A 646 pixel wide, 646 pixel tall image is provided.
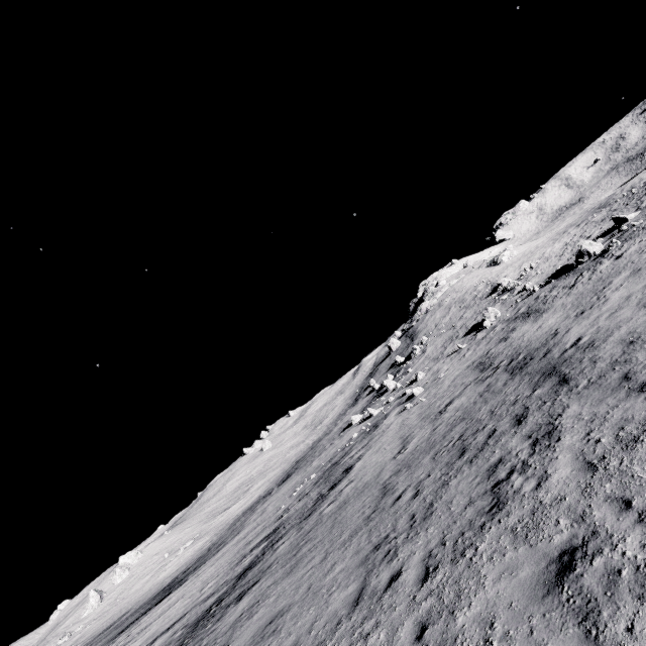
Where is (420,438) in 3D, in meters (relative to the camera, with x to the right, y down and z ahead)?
(4.99, 5.92, 16.55)

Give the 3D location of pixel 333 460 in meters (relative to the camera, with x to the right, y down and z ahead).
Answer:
(0.96, 12.47, 29.23)

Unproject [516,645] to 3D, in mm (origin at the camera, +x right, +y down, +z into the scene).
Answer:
(2681, 4473, 4480)

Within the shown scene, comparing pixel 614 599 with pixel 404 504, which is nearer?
pixel 614 599

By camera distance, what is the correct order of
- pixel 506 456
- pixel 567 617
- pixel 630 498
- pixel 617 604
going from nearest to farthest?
pixel 617 604 → pixel 567 617 → pixel 630 498 → pixel 506 456

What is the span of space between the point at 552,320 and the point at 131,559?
71.3m

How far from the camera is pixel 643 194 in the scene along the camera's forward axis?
35656 millimetres

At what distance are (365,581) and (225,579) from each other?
14.2 meters

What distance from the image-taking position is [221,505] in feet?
215

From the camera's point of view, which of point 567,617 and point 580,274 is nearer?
point 567,617

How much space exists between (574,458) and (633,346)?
5.15 meters

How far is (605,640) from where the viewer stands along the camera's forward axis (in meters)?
3.84

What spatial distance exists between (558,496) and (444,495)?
12.4 feet

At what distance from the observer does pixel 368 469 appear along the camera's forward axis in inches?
713

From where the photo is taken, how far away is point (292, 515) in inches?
844

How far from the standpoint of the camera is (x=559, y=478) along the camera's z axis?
269 inches

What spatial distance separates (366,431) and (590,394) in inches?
915

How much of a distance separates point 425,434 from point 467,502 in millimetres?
8313

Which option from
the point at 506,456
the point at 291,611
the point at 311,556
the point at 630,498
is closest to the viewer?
the point at 630,498

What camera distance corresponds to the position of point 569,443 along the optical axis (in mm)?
7664

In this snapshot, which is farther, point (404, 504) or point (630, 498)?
point (404, 504)

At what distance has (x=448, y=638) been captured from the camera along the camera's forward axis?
5.30m

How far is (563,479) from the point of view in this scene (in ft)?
22.1
